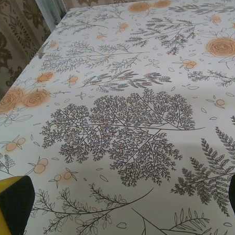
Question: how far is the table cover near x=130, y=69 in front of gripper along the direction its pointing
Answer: 0.182 metres in the pointing direction.

